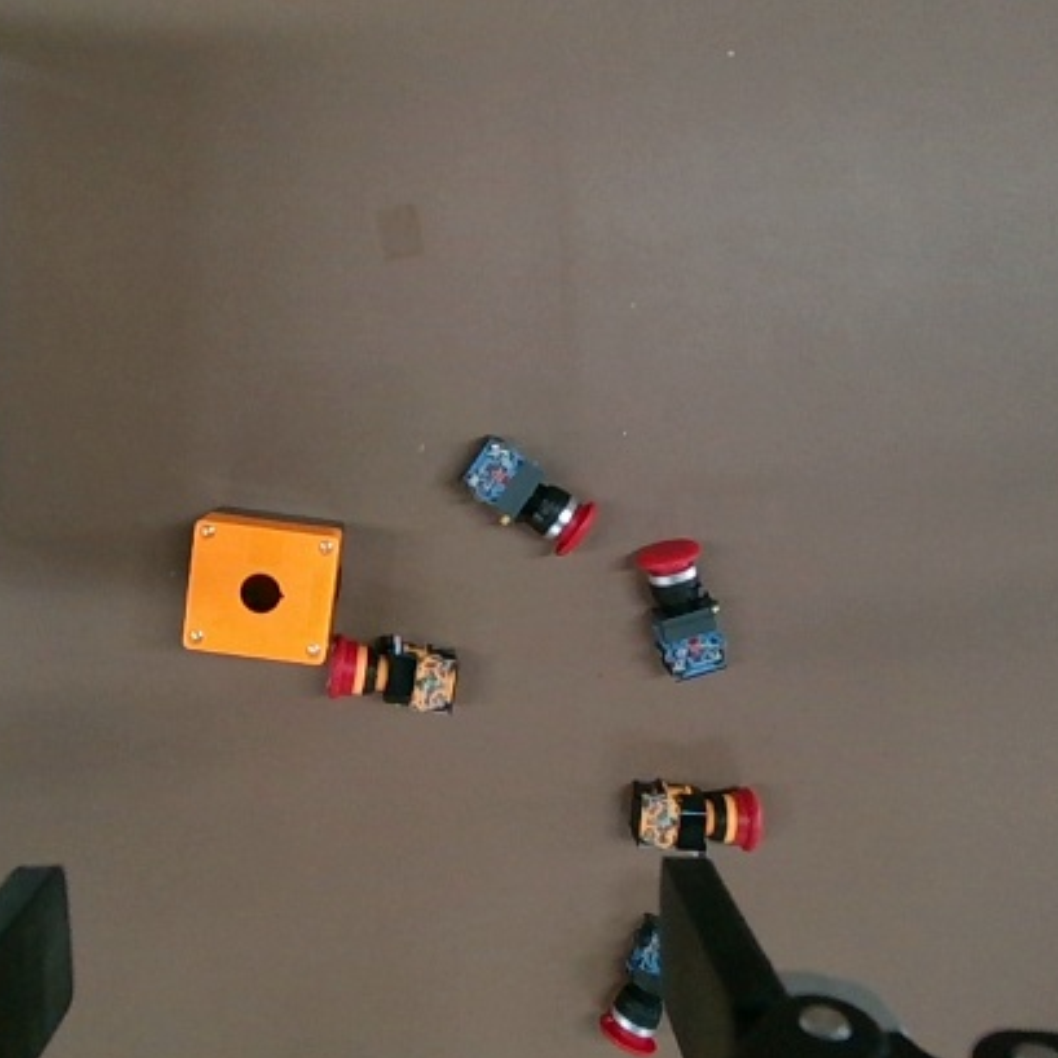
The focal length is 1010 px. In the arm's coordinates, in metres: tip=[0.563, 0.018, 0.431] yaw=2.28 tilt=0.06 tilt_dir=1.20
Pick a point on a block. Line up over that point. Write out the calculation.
Block: pixel (259, 570)
Going straight down, the gripper lands at: (396, 509)
Gap right in the picture: about -0.073 m
Gap up in the picture: about -0.023 m
Picture right, in the arm's axes = (cos(yaw), sin(yaw)) = (cos(2.28), sin(2.28)) = (-0.651, 0.759)
Picture up, in the arm's axes = (-sin(yaw), cos(yaw)) = (-0.759, -0.651)
Move = gap right * picture right + gap up * picture up = -0.073 * (-0.651, 0.759) + (-0.023) * (-0.759, -0.651) = (0.065, -0.040) m
Goal = tip + move = (0.563, 0.018) + (0.065, -0.040) = (0.628, -0.022) m
Distance to move = sqrt(0.065^2 + (-0.040)^2) = 0.076 m
Lined up before moving (within 0.02 m)? 0.076 >= 0.02, so no
